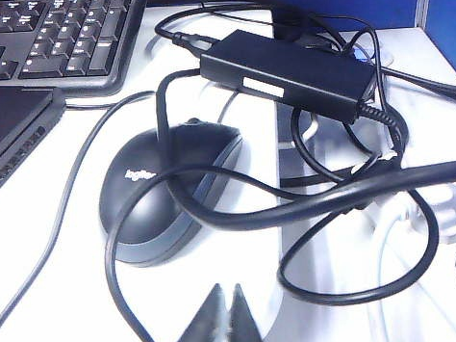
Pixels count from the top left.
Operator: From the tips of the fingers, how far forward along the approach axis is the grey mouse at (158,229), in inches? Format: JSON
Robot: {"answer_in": 3.2}
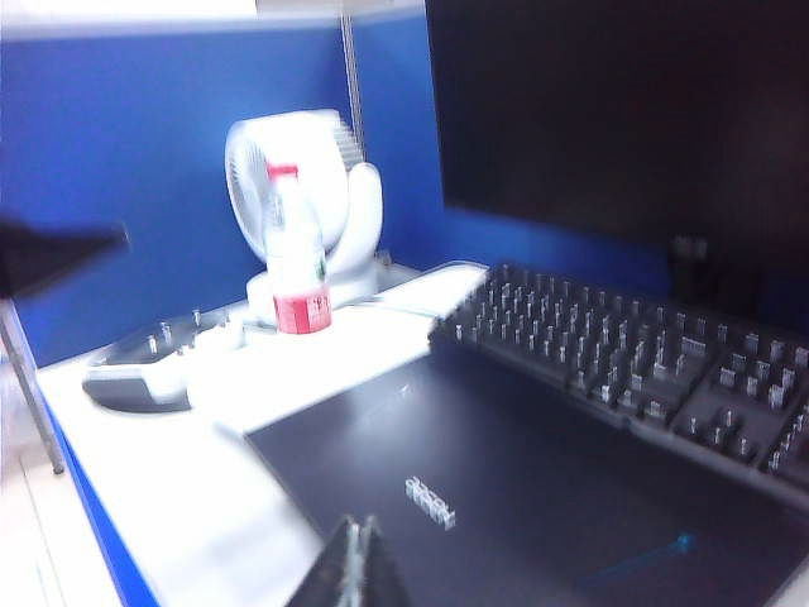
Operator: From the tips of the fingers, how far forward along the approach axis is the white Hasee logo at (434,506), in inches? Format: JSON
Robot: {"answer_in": 7.8}
